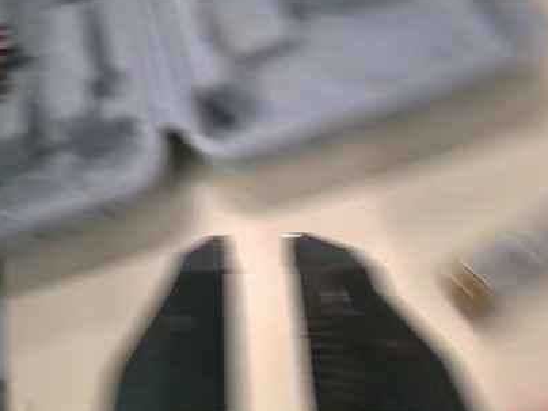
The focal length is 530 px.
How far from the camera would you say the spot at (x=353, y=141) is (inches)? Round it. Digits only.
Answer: 7
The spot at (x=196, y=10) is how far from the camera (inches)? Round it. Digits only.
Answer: 8
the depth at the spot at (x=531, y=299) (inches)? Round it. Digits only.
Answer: 6
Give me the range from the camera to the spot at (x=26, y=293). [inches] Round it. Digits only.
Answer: 7
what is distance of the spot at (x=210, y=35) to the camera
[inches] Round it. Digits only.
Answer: 8
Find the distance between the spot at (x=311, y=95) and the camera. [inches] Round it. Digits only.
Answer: 8
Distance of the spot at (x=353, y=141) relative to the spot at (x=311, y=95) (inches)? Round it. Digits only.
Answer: 1
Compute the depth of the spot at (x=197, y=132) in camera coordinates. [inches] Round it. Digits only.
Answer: 7
